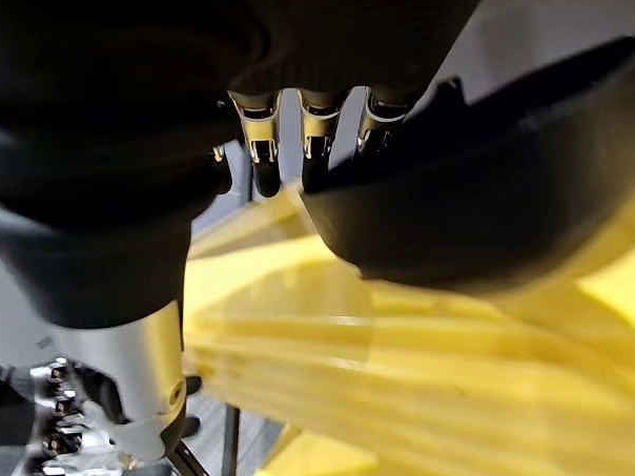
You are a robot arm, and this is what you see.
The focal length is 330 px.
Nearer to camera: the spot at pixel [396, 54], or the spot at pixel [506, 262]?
the spot at pixel [396, 54]

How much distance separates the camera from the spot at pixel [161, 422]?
~0.096 m

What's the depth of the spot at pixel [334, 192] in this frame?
~0.148 m

